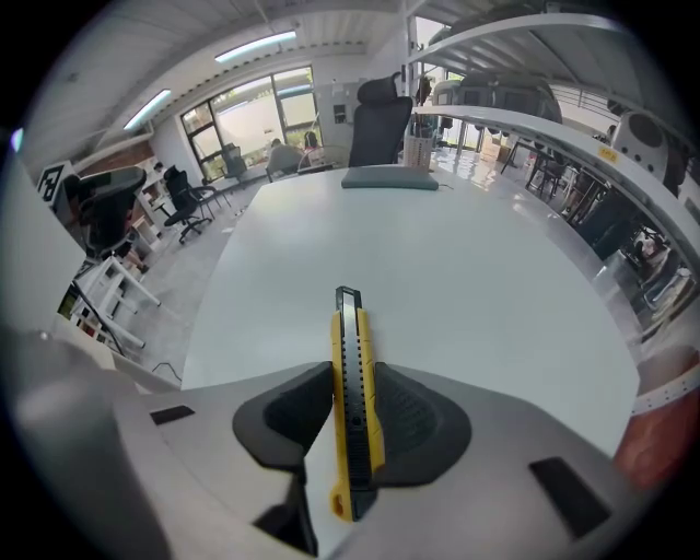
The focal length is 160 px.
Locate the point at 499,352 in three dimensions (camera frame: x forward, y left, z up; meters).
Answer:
(0.119, -0.135, -0.064)

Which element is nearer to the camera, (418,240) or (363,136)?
(418,240)

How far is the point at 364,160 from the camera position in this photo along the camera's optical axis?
3.101 ft

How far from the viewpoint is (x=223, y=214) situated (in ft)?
9.319

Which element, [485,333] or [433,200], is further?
[433,200]

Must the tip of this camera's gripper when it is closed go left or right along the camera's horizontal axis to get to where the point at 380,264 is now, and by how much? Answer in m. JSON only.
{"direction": "right", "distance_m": 0.039}

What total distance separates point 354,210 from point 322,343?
238mm

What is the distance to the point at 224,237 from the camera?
2.221 m

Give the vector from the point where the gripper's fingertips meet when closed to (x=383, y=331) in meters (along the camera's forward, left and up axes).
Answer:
(0.038, -0.034, 0.010)

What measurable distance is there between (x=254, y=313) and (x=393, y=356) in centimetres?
15.1

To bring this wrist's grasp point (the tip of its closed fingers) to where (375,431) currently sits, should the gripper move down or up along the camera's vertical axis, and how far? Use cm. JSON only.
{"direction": "down", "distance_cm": 4.0}

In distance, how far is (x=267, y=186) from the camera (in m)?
0.461

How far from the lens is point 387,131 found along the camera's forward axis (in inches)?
27.72

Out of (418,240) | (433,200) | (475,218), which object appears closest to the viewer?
(418,240)

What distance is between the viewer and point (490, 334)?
5.14 inches

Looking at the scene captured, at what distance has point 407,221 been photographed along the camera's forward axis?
0.253 m

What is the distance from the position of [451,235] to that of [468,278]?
0.276 feet

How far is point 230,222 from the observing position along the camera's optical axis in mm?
2550

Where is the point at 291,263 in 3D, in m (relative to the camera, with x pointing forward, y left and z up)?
(0.214, 0.083, 0.028)

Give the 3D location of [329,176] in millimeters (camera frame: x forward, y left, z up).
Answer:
(442, 70, 318)

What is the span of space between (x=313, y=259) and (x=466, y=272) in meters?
0.193

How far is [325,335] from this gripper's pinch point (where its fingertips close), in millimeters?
46

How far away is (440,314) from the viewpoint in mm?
150

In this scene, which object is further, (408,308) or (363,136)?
(363,136)

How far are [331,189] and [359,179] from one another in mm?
69

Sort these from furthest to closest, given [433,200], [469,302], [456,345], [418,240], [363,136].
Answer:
[363,136], [433,200], [418,240], [469,302], [456,345]

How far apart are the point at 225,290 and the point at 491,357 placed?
31.2cm
